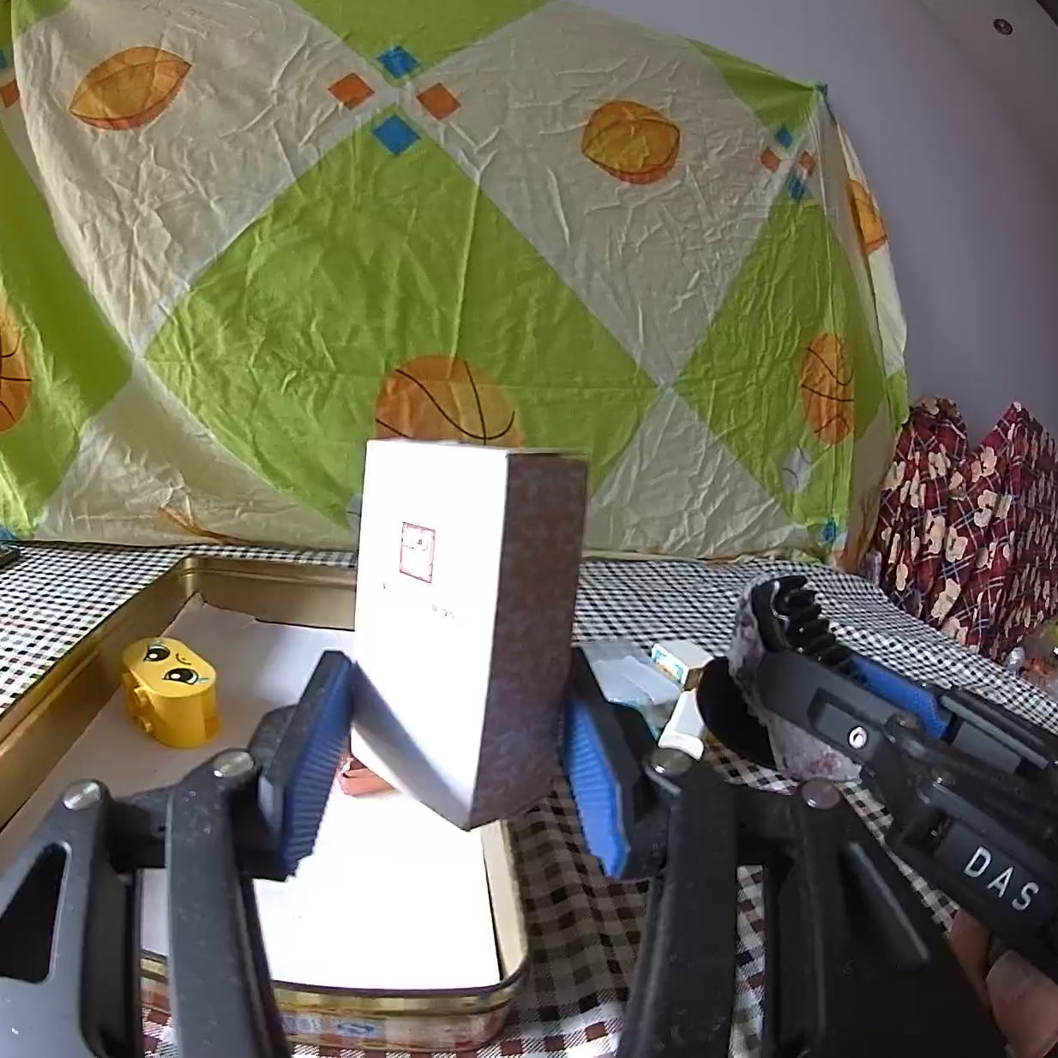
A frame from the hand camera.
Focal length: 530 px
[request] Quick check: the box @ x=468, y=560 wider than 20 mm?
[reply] yes
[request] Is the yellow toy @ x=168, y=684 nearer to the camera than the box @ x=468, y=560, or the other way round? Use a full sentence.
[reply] Between the box @ x=468, y=560 and the yellow toy @ x=168, y=684, the one that comes first in depth is the box.
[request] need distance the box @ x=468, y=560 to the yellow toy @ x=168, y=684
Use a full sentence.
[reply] From the box @ x=468, y=560 to the yellow toy @ x=168, y=684 it is 19.7 cm.
